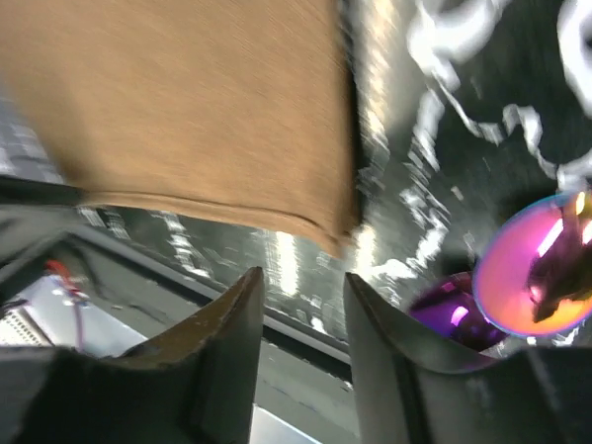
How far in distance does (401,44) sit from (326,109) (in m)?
0.038

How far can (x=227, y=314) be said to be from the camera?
0.324ft

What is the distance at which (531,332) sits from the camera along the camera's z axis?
0.442 ft

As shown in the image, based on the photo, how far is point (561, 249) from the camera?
0.121 meters

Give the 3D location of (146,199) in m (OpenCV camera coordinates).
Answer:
(-0.099, -0.015, 0.260)

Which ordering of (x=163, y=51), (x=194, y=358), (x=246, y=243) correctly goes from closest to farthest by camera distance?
(x=194, y=358), (x=163, y=51), (x=246, y=243)

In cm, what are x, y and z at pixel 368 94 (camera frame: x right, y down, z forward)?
(2.6, -4.6, 14.0)

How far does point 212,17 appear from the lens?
155 mm

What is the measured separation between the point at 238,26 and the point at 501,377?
0.503ft

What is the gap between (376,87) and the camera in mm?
137

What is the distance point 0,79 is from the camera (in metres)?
0.281

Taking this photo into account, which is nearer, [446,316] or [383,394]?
[383,394]

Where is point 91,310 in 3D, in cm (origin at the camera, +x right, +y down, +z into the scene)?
(-27.2, 11.8, 51.4)

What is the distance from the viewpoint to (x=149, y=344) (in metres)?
0.080

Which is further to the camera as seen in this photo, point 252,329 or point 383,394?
point 252,329

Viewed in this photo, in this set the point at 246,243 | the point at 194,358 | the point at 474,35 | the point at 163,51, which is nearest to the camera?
the point at 194,358

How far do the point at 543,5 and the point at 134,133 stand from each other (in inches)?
7.94

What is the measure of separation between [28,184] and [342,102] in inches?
9.08

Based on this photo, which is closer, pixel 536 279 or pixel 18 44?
pixel 536 279

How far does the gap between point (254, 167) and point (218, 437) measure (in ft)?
0.444

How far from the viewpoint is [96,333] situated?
0.578 m

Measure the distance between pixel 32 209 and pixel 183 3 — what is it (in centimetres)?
17.4

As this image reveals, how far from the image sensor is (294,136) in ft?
0.554
